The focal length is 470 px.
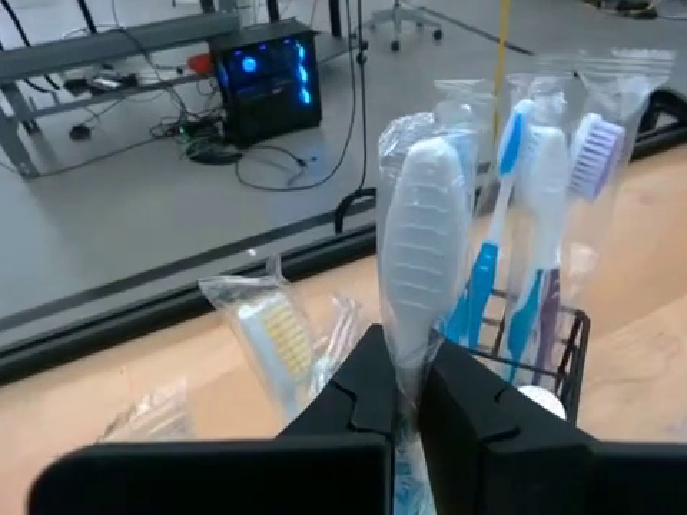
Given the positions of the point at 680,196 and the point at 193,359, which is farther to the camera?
the point at 680,196

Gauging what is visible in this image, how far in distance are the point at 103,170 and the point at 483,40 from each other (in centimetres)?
267.7

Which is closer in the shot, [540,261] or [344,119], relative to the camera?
[540,261]

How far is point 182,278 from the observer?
1.686 metres

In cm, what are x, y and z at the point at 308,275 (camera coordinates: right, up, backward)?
(-2.9, -1.5, -39.1)

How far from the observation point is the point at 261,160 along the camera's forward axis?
2.270m

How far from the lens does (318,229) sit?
183.4cm

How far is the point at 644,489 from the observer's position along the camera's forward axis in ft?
0.114

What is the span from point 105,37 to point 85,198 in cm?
74.0

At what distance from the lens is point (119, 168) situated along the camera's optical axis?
2.329 m

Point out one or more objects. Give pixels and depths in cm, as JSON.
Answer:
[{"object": "stem", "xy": [410, 355], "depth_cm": 8.5}, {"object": "white wrapped toothbrush", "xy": [414, 231], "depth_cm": 8.0}]

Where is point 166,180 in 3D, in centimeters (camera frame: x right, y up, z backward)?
(-82.6, 35.8, -219.9)

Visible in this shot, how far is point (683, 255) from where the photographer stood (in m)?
0.376

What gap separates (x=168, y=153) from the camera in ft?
7.891

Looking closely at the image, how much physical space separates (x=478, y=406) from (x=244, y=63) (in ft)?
7.747

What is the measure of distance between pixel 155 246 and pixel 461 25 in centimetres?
304.9

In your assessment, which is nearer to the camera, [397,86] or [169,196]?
[169,196]

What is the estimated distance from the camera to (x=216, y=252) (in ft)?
5.813
